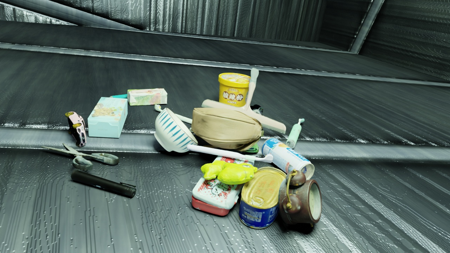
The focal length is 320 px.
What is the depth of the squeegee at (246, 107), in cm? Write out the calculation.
Edges: (202, 102), (286, 129)
Actual span across the line of sight ≈ 26.6 cm
Span in the image = √((286 - 202)² + (129 - 102)²) = 88 px
Distance = focal length · actual span / span in the image = 320 · 26.6 / 88 = 96.7 cm
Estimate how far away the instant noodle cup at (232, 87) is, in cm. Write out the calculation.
Edges: (234, 72), (234, 106)
Actual span across the line of sight ≈ 11.4 cm
Span in the image = 106 - 72 = 34 px
Distance = focal length · actual span / span in the image = 320 · 11.4 / 34 = 107.3 cm
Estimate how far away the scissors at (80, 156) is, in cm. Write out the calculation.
Edges: (42, 146), (118, 163)
Actual span across the line of sight ≈ 16.6 cm
Span in the image = √((118 - 42)² + (163 - 146)²) = 78 px
Distance = focal length · actual span / span in the image = 320 · 16.6 / 78 = 68.1 cm
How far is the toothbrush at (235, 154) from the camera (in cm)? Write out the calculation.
Edges: (187, 148), (273, 159)
Actual span across the line of sight ≈ 19.0 cm
Span in the image = √((273 - 187)² + (159 - 148)²) = 87 px
Distance = focal length · actual span / span in the image = 320 · 19.0 / 87 = 69.9 cm
